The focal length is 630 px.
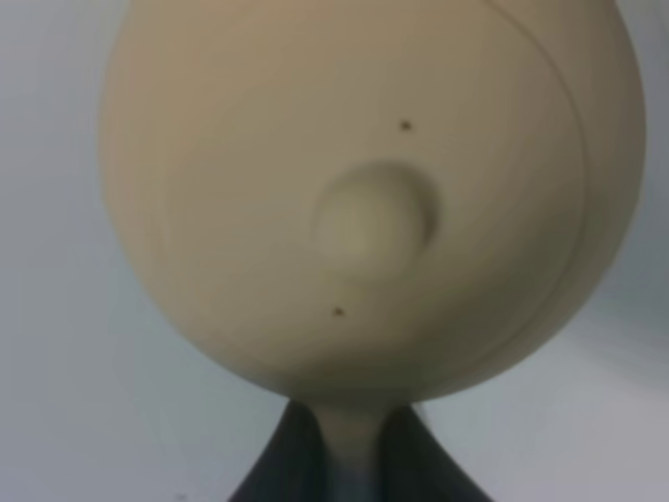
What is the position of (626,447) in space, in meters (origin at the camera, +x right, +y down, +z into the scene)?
(0.078, 0.052, 0.175)

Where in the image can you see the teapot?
[365,187]

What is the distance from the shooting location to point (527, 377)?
19.5cm

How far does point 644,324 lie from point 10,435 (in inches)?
7.57

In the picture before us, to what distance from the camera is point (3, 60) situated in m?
0.16

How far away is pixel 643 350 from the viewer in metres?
0.16

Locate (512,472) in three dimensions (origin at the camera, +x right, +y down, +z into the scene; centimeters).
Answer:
(5.8, 7.2, 21.4)

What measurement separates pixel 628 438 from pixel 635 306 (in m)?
0.04

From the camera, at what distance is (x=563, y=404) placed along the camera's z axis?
0.19m

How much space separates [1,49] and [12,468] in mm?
134

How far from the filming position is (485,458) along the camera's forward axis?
221mm

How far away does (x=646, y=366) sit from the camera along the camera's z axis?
161 millimetres

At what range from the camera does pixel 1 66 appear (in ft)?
0.54

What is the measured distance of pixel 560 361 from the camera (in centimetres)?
18.3

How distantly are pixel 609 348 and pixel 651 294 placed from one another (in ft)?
0.07
